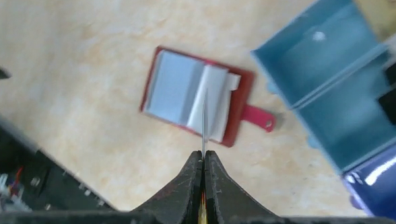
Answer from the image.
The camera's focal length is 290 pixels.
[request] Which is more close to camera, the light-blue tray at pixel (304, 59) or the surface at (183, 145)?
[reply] The light-blue tray at pixel (304, 59).
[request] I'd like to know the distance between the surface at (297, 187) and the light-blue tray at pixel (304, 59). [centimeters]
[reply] 15.9 cm.
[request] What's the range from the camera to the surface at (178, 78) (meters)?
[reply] 0.412 m.
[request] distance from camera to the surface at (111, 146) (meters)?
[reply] 0.491 m.
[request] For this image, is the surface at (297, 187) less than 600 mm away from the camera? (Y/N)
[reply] Y.
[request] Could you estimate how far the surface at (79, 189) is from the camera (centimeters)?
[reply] 52.2 cm.
